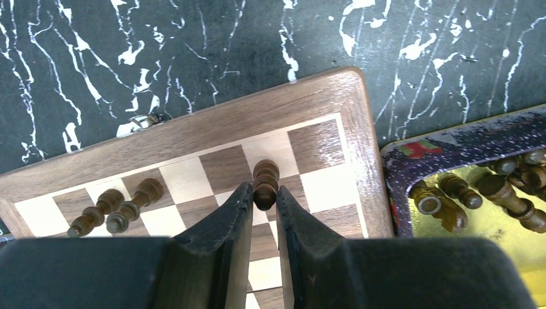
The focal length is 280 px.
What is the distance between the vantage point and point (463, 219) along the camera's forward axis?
0.544 ft

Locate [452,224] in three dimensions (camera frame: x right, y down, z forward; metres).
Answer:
(0.113, 0.041, 0.168)

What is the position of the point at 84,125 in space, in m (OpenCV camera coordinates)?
(-0.141, -0.024, 0.212)

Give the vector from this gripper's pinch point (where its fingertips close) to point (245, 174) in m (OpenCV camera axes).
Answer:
(-0.013, -0.006, 0.038)

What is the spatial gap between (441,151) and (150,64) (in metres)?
0.19

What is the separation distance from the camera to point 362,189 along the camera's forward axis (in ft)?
0.60

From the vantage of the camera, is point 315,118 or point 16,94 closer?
point 315,118

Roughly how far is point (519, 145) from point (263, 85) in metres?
0.15

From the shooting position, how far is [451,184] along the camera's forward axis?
0.19 m

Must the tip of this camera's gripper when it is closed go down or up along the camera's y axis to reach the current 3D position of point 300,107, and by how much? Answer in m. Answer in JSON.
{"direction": "up", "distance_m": 0.048}

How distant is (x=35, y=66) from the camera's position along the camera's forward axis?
0.20 metres

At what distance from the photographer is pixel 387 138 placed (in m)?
0.20

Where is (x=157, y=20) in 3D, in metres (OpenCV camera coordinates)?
(-0.073, -0.090, 0.183)

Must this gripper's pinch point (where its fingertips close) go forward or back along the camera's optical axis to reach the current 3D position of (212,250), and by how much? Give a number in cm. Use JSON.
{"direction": "back", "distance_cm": 8.8}

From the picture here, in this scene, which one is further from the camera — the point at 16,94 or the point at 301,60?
the point at 16,94

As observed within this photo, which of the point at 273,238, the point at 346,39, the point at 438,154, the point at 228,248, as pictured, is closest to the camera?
the point at 228,248

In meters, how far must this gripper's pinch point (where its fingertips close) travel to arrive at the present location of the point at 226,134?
0.05

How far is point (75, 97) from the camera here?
0.20m

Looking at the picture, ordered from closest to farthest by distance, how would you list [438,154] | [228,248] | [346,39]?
1. [228,248]
2. [438,154]
3. [346,39]

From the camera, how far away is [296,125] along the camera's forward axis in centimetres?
17.3

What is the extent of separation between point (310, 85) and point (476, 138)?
101 mm

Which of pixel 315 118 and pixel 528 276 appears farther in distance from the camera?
pixel 528 276

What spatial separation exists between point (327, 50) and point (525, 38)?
0.392 feet

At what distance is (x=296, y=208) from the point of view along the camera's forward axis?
104 millimetres

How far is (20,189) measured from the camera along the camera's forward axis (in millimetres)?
207

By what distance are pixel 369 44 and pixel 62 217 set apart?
25.6 centimetres
